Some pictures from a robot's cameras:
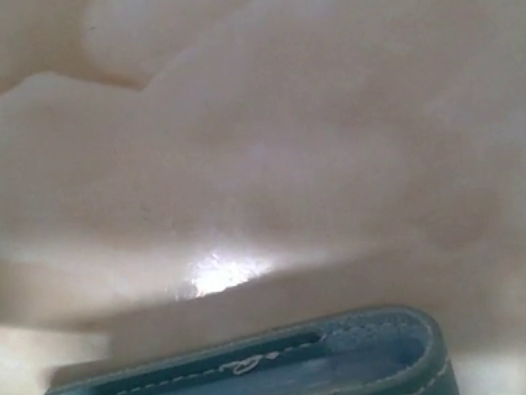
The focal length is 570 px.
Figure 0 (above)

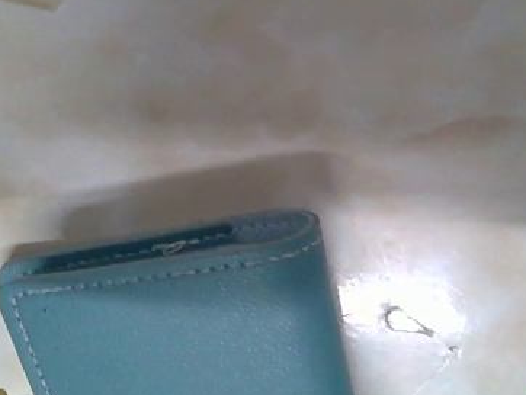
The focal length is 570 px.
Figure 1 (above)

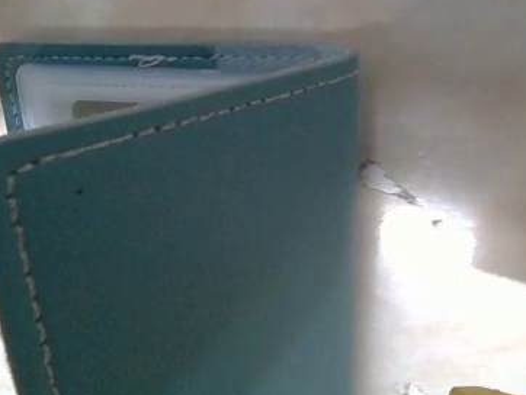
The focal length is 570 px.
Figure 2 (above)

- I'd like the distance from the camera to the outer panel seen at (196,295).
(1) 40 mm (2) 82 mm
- 2
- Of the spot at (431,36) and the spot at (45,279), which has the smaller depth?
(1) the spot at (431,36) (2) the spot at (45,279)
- 2
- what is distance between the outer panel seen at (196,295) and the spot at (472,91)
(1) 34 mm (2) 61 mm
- 2
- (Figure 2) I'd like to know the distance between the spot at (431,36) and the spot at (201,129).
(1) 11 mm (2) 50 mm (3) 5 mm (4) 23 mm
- 2
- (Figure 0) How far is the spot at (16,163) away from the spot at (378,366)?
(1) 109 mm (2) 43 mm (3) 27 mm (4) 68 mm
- 4
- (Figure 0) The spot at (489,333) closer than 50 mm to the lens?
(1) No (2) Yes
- 1
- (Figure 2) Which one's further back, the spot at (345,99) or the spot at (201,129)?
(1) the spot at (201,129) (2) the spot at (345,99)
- 2
